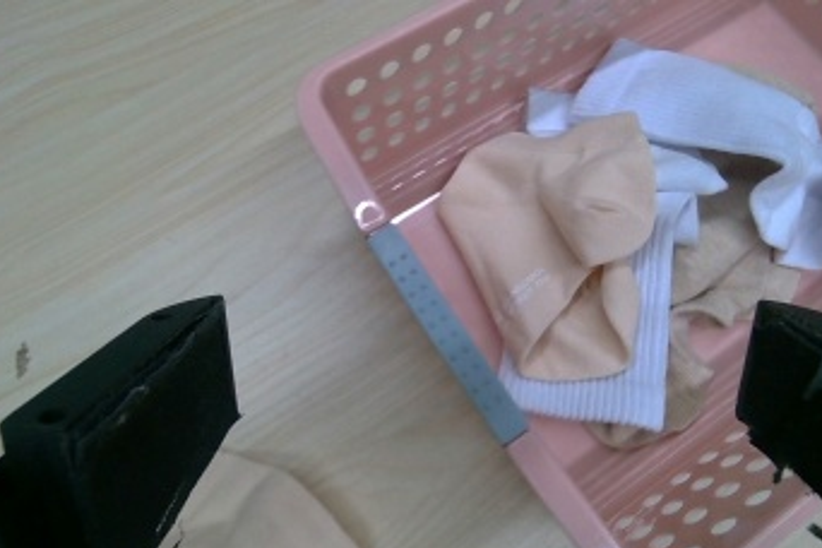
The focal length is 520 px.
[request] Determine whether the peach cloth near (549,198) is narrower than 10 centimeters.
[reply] Yes.
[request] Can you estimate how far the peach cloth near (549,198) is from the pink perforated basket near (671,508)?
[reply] 13.5 centimeters.
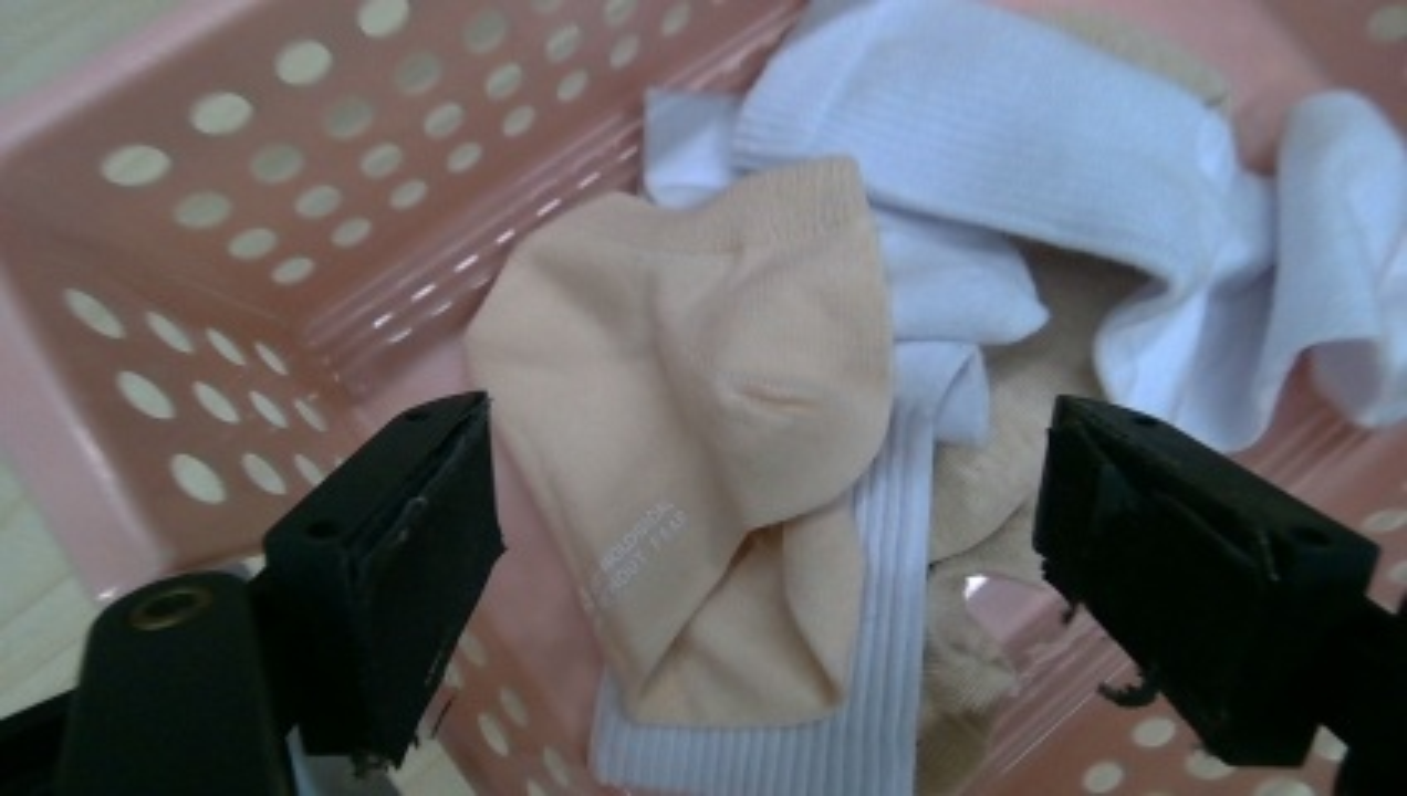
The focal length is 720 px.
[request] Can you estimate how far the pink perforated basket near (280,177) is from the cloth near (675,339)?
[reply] 8.0 centimeters.
